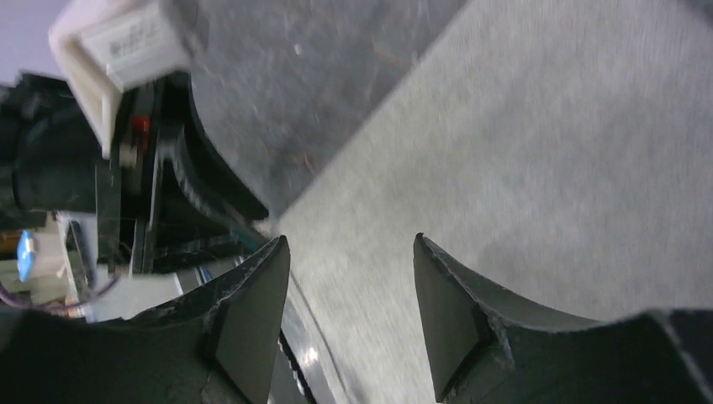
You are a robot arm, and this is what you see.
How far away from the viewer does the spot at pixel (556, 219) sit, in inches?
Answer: 6.1 inches.
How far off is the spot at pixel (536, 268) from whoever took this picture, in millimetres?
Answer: 160 millimetres.
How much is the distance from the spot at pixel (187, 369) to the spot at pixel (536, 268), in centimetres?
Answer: 14.8 centimetres.
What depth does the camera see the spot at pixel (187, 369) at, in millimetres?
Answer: 59 millimetres.
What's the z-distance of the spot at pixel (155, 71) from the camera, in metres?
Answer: 0.148 metres.
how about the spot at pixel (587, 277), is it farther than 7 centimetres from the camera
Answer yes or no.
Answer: Yes.
